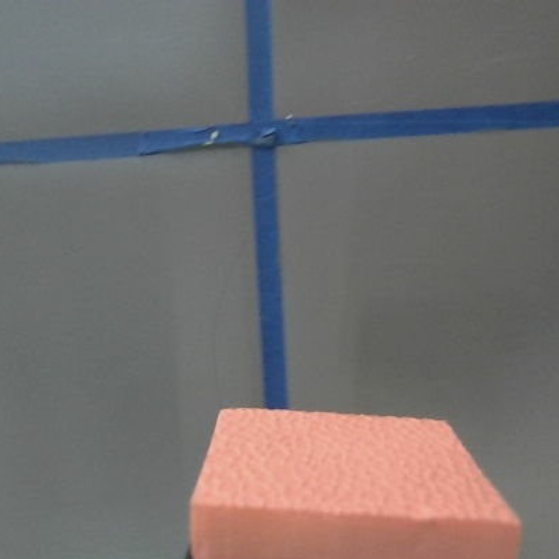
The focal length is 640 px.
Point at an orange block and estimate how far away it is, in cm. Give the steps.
Pixel: (355, 541)
Edges: (192, 537), (519, 537)
Apparent size = 519 - 192 = 327 px
Real size ~ 6.0 cm
Depth = focal length * real size / apparent size = 640 * 6.0 / 327 = 11.7 cm
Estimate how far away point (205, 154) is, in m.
0.258
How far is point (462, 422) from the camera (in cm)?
25.7
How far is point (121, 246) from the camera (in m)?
0.264
